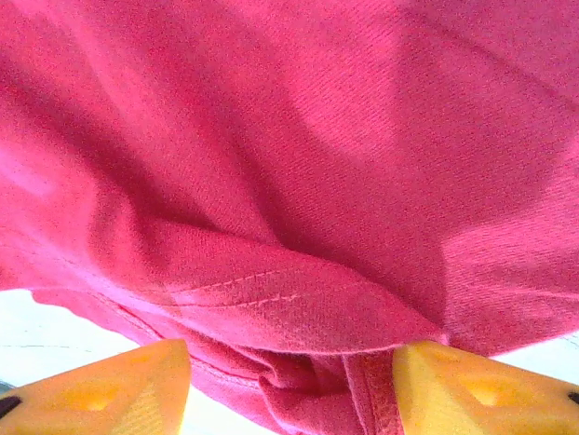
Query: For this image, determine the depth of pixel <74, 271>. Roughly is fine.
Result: 11 cm
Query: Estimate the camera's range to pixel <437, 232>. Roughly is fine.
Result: 9 cm
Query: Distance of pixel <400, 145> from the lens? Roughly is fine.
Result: 8 cm
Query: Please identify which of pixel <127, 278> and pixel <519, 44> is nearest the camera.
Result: pixel <519, 44>
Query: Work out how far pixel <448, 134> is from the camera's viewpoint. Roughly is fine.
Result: 8 cm
